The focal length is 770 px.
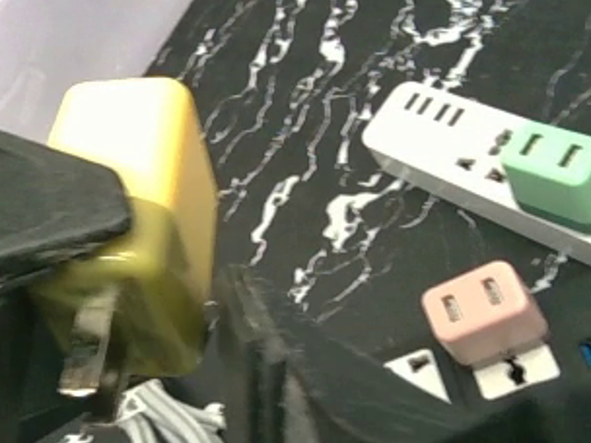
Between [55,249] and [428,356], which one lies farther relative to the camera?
[428,356]

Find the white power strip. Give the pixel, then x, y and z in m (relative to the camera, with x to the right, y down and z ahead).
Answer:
[450, 144], at (0.082, -0.042, 0.435)

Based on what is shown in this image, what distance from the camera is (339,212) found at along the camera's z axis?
1.598ft

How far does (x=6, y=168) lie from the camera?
0.405ft

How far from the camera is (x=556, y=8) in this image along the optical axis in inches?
19.10

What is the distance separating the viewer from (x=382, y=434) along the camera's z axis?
2.68 inches

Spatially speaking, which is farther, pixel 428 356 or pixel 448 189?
pixel 448 189

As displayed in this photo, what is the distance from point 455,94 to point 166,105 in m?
0.375

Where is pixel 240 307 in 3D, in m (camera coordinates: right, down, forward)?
(-0.009, 0.014, 0.124)

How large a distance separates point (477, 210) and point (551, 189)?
81 mm

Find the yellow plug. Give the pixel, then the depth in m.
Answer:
[140,206], 0.126 m

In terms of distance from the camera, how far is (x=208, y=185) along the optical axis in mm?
152

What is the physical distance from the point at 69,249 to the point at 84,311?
0.014 metres

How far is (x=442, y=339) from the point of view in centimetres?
33.8

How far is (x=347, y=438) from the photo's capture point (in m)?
0.067

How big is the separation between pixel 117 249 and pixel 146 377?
0.121 feet

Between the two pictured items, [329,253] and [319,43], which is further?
[319,43]

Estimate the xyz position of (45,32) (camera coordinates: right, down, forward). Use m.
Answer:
(-0.204, -0.156, 0.600)

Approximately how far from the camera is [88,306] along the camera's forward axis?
0.125 m
